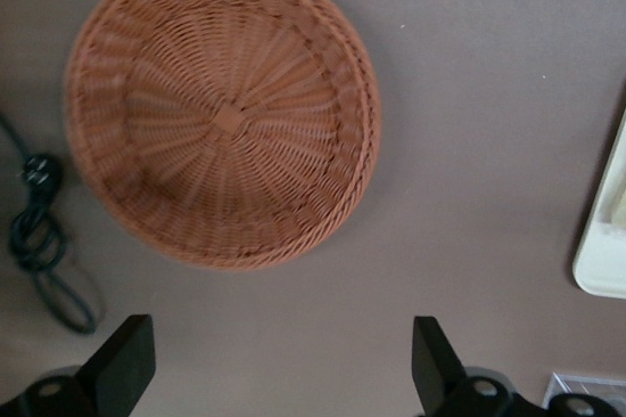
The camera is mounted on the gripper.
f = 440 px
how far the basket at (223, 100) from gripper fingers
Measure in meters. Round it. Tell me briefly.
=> I'd put it at 0.32 meters.
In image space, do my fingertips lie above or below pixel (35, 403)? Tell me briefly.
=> The fingertips appear above pixel (35, 403) in the image.
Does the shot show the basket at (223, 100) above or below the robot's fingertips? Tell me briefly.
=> The basket at (223, 100) appears above the robot's fingertips in the shot.
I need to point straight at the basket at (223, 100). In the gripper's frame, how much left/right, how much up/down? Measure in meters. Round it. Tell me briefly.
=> Move 0.08 meters to the left and 0.09 meters up.
